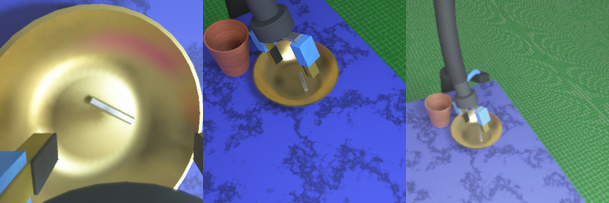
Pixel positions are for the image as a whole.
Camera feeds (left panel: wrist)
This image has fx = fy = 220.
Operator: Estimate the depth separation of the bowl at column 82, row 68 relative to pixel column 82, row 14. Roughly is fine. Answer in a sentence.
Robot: Relative to pixel column 82, row 14, the bowl at column 82, row 68 is further back by 0.04 metres.
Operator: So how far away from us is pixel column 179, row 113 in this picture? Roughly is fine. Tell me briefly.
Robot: The camera depth at pixel column 179, row 113 is 0.18 metres.
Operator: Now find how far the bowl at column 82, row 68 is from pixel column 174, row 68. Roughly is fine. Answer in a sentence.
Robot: The bowl at column 82, row 68 lies at a distance from pixel column 174, row 68 of about 0.07 metres.
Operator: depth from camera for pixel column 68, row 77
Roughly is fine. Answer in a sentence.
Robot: The distance from the camera to pixel column 68, row 77 is 0.17 metres.
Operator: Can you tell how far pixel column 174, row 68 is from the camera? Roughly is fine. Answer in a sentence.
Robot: In camera coordinates, pixel column 174, row 68 has a depth of 0.17 metres.
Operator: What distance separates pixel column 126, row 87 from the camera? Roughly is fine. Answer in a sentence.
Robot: The distance from the camera to pixel column 126, row 87 is 0.18 metres.
